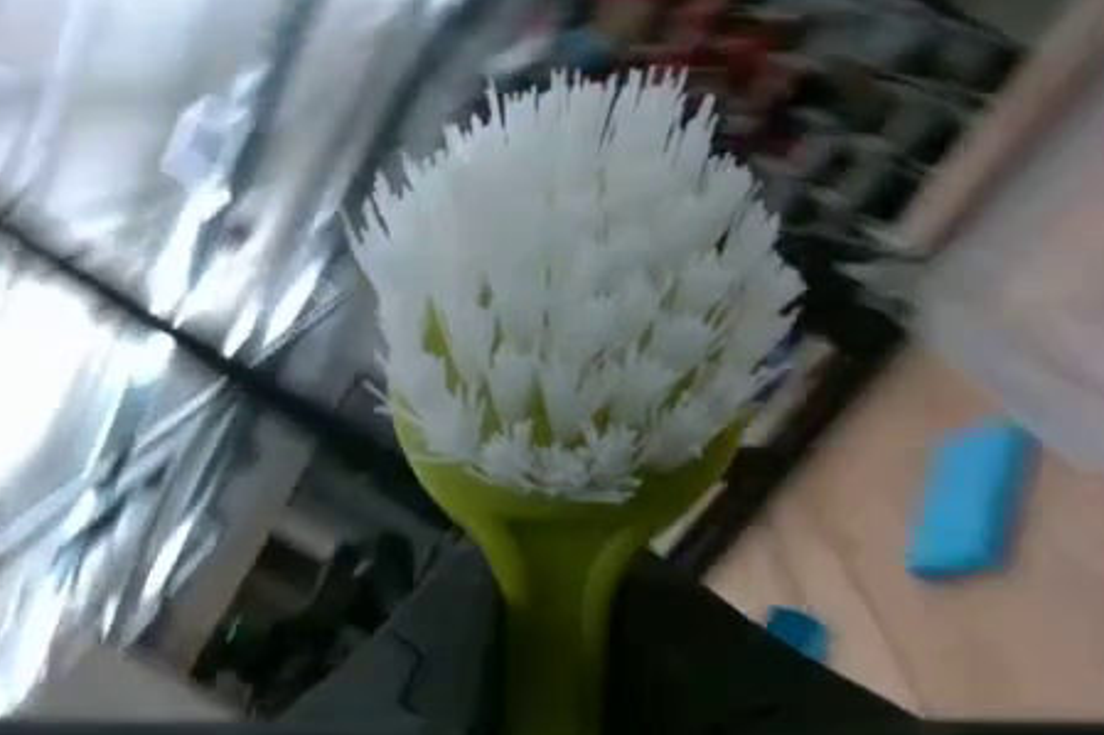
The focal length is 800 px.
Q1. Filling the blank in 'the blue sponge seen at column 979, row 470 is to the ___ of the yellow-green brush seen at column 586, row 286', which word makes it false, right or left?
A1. Left.

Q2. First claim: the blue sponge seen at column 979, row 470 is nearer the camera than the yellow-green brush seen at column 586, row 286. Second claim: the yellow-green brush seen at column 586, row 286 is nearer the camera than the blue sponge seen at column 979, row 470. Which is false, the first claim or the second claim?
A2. The first claim.

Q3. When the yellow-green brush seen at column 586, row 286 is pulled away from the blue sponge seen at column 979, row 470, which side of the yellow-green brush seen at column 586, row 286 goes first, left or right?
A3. Left.

